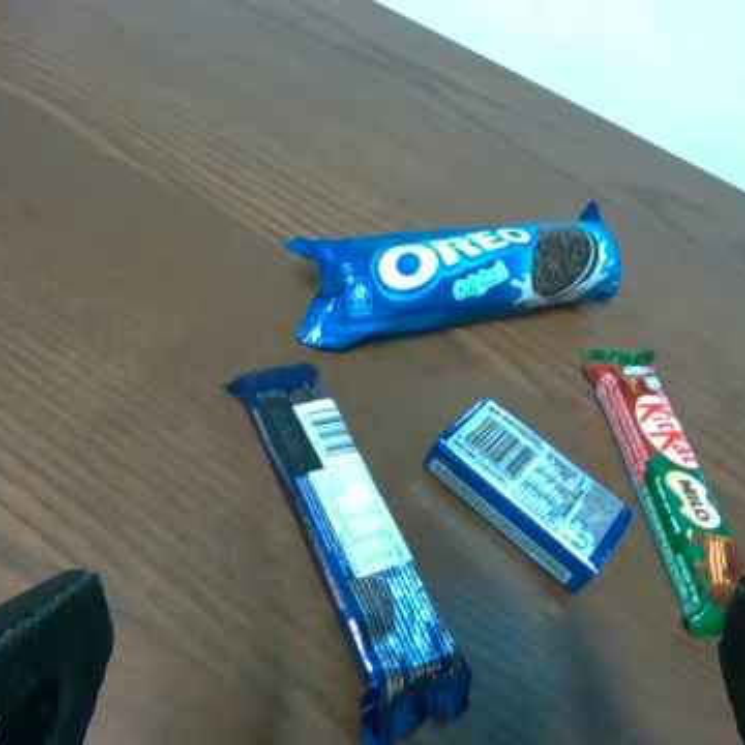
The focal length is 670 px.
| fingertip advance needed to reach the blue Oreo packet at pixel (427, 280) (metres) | 0.217 |
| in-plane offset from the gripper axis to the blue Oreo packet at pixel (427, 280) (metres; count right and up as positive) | 0.007, -0.022 |
